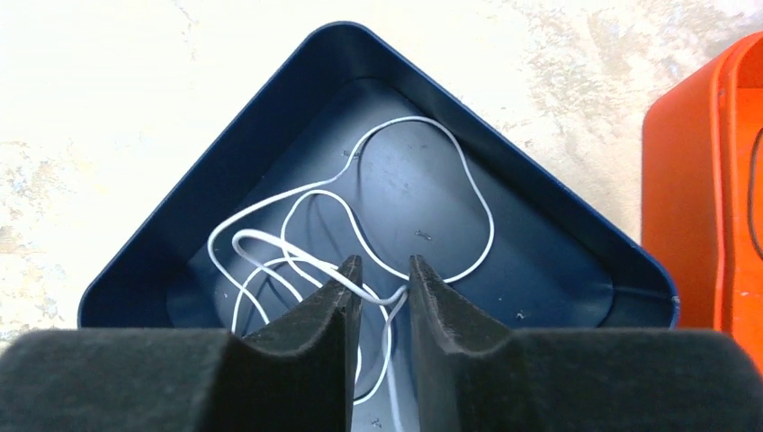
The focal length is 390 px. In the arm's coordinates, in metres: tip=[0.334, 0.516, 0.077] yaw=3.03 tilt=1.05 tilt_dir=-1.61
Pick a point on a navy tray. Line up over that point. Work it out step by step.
Navy tray: pixel (565, 274)
Where the gripper would land: (400, 267)
Gap right in the image ~ 0.084 m
Gap up in the image ~ -0.005 m
Image right, in the arm's axes = (cos(yaw), sin(yaw)) = (cos(3.03), sin(3.03)) = (-0.994, 0.111)
Image up, in the arm's axes = (-sin(yaw), cos(yaw)) = (-0.111, -0.994)
Move = gap right * image right + gap up * image up = 0.084 * (-0.994, 0.111) + (-0.005) * (-0.111, -0.994) = (-0.083, 0.014) m
Target = tip + move = (0.334, 0.516) + (-0.083, 0.014) = (0.251, 0.530) m
Distance to move = sqrt((-0.083)**2 + 0.014**2) = 0.084 m
Already lined up (within 0.02 m)? 0.084 >= 0.02, so no
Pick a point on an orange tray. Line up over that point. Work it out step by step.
Orange tray: pixel (703, 121)
Where the gripper would land: (400, 267)
Gap right in the image ~ 0.126 m
Gap up in the image ~ 0.054 m
Image right, in the arm's axes = (cos(yaw), sin(yaw)) = (cos(3.03), sin(3.03)) = (-0.994, 0.111)
Image up, in the arm's axes = (-sin(yaw), cos(yaw)) = (-0.111, -0.994)
Move = gap right * image right + gap up * image up = 0.126 * (-0.994, 0.111) + 0.054 * (-0.111, -0.994) = (-0.131, -0.040) m
Target = tip + move = (0.334, 0.516) + (-0.131, -0.040) = (0.203, 0.476) m
Distance to move = sqrt((-0.131)**2 + (-0.040)**2) = 0.137 m
Already lined up (within 0.02 m)? 0.137 >= 0.02, so no
